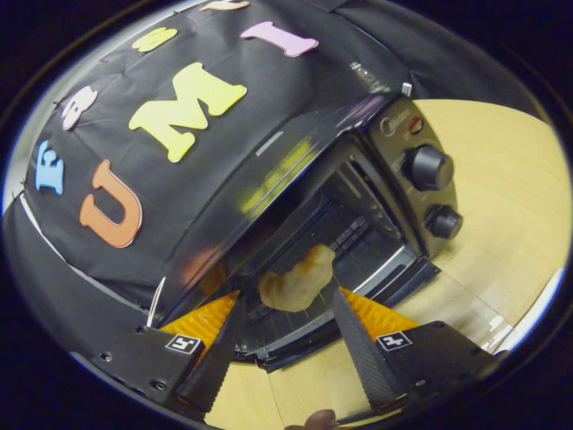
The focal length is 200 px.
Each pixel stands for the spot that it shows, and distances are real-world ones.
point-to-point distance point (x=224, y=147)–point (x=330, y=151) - 504 mm
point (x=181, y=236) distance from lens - 565 mm
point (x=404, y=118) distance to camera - 92 mm
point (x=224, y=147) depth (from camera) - 516 mm
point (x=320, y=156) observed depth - 99 mm
